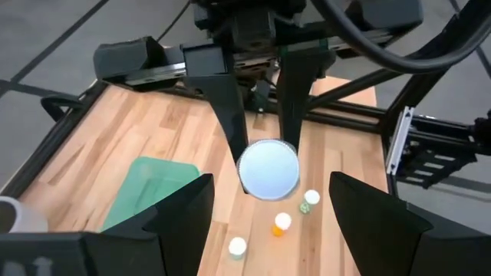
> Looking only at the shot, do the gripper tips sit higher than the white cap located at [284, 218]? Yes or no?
yes
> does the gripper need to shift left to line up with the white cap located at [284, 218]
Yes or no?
no
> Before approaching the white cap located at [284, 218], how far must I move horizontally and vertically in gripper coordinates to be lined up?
right: 5.1 cm, down: 21.7 cm
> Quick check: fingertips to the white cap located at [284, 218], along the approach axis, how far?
25.8 cm
